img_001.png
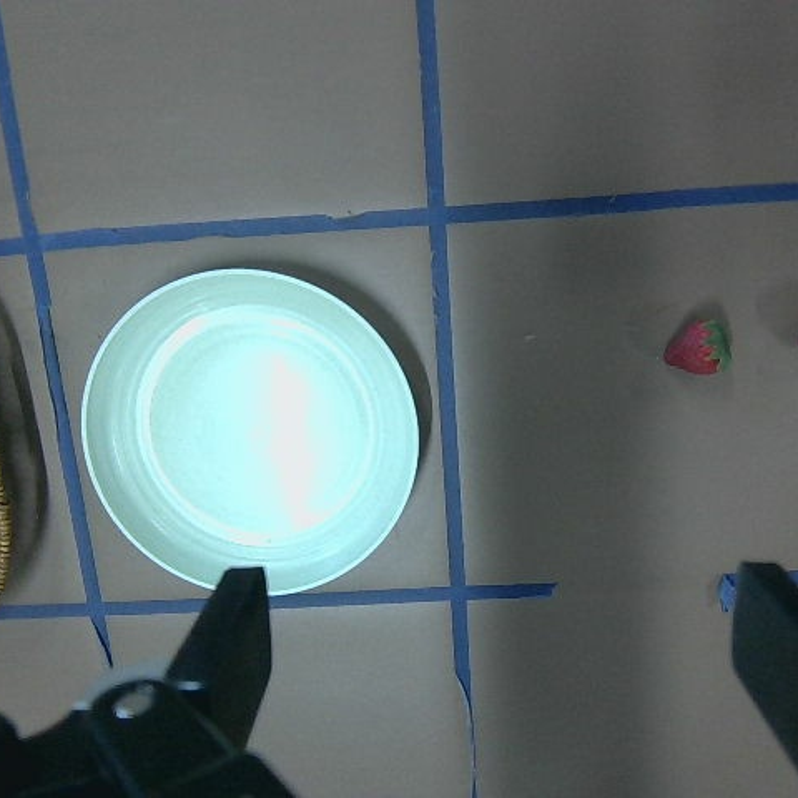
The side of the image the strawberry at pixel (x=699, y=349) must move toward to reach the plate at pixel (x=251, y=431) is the left.
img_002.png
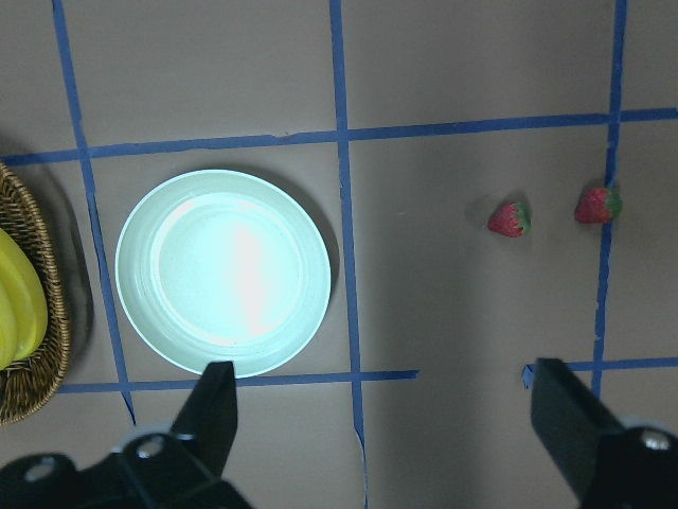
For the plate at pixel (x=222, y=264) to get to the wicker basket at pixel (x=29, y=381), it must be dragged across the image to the left.
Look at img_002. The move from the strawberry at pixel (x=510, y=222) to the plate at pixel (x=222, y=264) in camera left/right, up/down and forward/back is 25.6 cm left, 3.7 cm down and 3.9 cm forward.
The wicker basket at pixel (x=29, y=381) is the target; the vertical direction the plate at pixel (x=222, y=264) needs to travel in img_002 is down.
